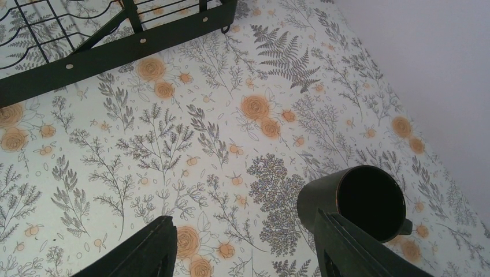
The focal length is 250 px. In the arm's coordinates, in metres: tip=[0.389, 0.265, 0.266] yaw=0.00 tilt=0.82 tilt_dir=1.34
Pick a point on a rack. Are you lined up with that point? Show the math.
Rack: at (75, 53)
Going straight down, the gripper lands at: (208, 230)
Error right in the picture ≈ -0.176 m
Error up in the picture ≈ 0.200 m
Picture right, in the arm's axes = (cos(yaw), sin(yaw)) = (cos(0.00), sin(0.00)) = (1.000, 0.000)
Picture up, in the arm's axes = (-sin(yaw), cos(yaw)) = (0.000, 1.000)
Move = error right × picture right + error up × picture up = -0.176 × (1.000, 0.000) + 0.200 × (0.000, 1.000) = (-0.176, 0.200) m
Goal = tip + move = (0.389, 0.265) + (-0.176, 0.200) = (0.213, 0.465) m
Length of the move = √((-0.176)² + 0.200²) = 0.266 m
Lined up (within 0.02 m)? 0.266 ≥ 0.02, so no
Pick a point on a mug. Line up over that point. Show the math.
Mug: at (357, 193)
Going straight down, the gripper lands at: (208, 230)
Error right in the picture ≈ 0.187 m
Error up in the picture ≈ 0.047 m
Picture right, in the arm's axes = (cos(yaw), sin(yaw)) = (cos(0.00), sin(0.00)) = (1.000, 0.000)
Picture up, in the arm's axes = (-sin(yaw), cos(yaw)) = (0.000, 1.000)
Move = error right × picture right + error up × picture up = 0.187 × (1.000, 0.000) + 0.047 × (0.000, 1.000) = (0.187, 0.047) m
Goal = tip + move = (0.389, 0.265) + (0.187, 0.047) = (0.576, 0.312) m
Length of the move = √(0.187² + 0.047²) = 0.193 m
Already lined up (within 0.02 m)? 0.193 ≥ 0.02, so no
